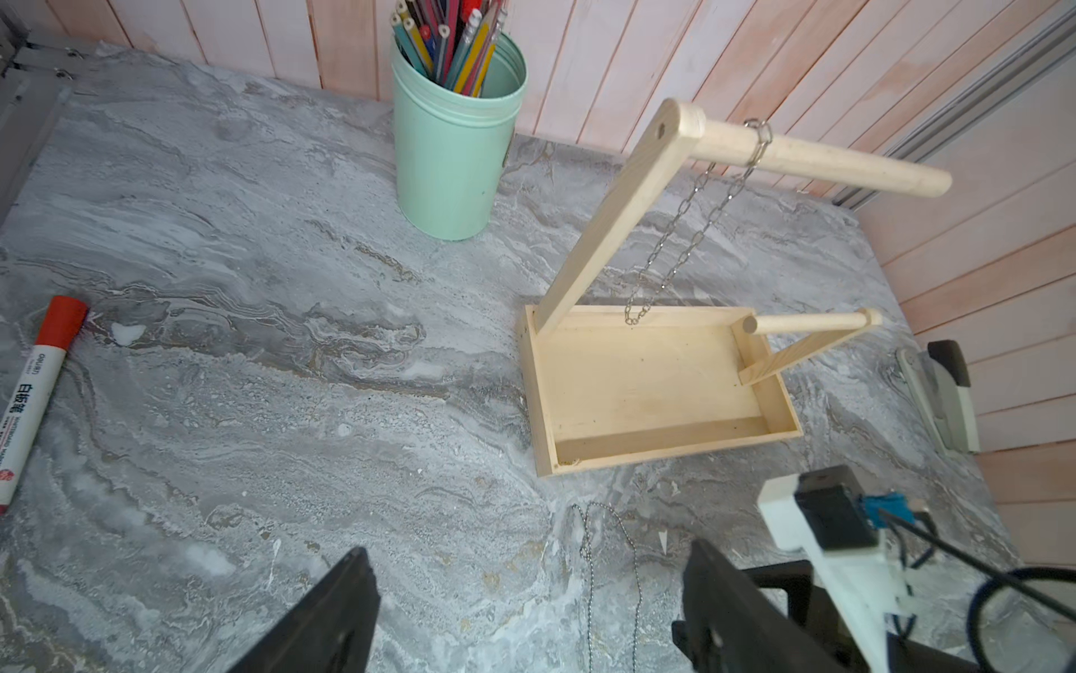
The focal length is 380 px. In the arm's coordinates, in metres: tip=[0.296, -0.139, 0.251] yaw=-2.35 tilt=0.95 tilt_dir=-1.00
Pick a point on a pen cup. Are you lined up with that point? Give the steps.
Pen cup: pixel (454, 132)
Where the gripper would land if lowered straight down: (441, 545)
Error right in the picture ≈ -0.029 m (as if seen from straight overhead; perspective puts the point's pixel right of the landing spot)
Error up in the picture ≈ 0.278 m
Picture right, in the arm's axes = (cos(yaw), sin(yaw)) = (cos(-2.35), sin(-2.35)) = (-0.703, -0.711)
Picture up, in the arm's axes = (-sin(yaw), cos(yaw)) = (0.711, -0.703)
Move = error right × picture right + error up × picture up = -0.029 × (-0.703, -0.711) + 0.278 × (0.711, -0.703) = (0.218, -0.175) m
Goal = tip + move = (0.296, -0.139) + (0.218, -0.175) = (0.514, -0.314) m
Distance to move = √(0.218² + (-0.175)²) = 0.280 m
Lined up (within 0.02 m)? 0.280 ≥ 0.02, so no
